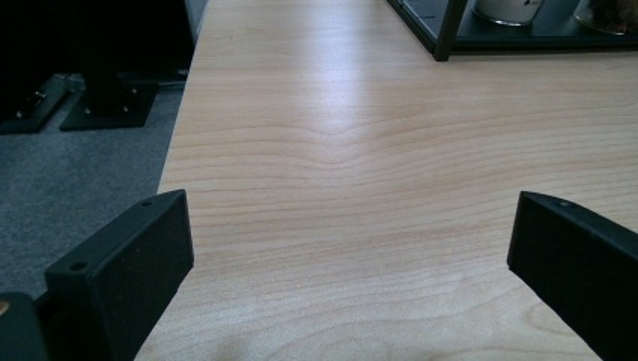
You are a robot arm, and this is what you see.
distance from camera to the point at <191, 297>: 12.3 cm
lens-to-point at <537, 121> distance: 21.0 cm
camera proximity the point at <236, 84> vs the point at <115, 86>: the point at <236, 84>
estimated depth of the point at <140, 101>: 129.0 cm
depth reading for the point at <486, 145>: 19.1 cm
the point at <540, 20> depth (from camera): 30.4 cm
Euclidean distance the point at <236, 84> to the point at <140, 101>: 126.8 cm
